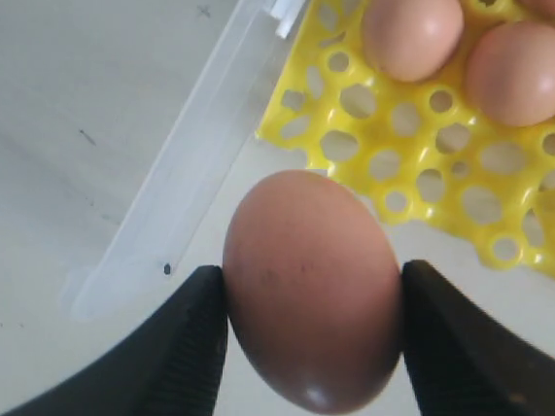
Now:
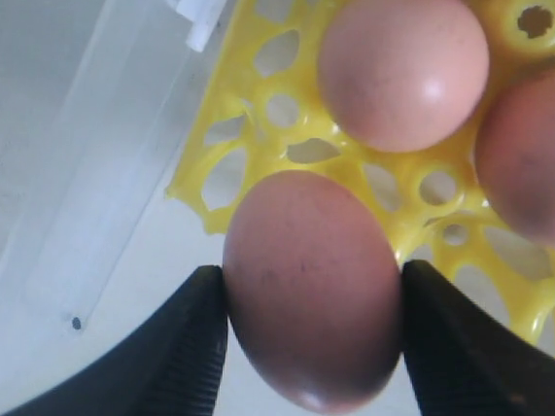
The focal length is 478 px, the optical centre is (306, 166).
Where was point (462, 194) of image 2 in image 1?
[457, 105]
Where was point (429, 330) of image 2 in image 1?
on the gripper
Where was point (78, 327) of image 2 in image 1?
[168, 272]
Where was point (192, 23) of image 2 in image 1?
[280, 20]
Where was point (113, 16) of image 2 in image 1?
[217, 35]
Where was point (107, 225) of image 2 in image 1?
[199, 186]
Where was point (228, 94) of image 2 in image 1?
[301, 65]
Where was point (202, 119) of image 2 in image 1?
[283, 83]
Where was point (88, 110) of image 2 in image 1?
[194, 100]
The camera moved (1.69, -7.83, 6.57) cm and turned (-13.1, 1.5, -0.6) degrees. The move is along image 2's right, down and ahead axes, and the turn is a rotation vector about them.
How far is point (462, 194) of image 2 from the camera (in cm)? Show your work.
Same point in image 1: (457, 105)
Lens distortion: small
With the camera's turn undone = (457, 105) rotated by (13.1, -1.5, 0.6) degrees = (453, -9)
Shift in y = -9 - 194 = -203 px
Pixels from centre = -9 - 166 = -175 px
Depth = (focal length * move down - pixels from centre * move ahead) / shift = (478 * (-7.83) - (-175) * 6.57) / (-203) = (-3742.74 - (-1149.75)) / (-203) = -2592.99 / (-203) = 12.8 cm
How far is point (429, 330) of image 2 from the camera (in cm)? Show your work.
Same point in image 1: it moves with the camera, so can't triangulate
Depth ~ 9.6 cm
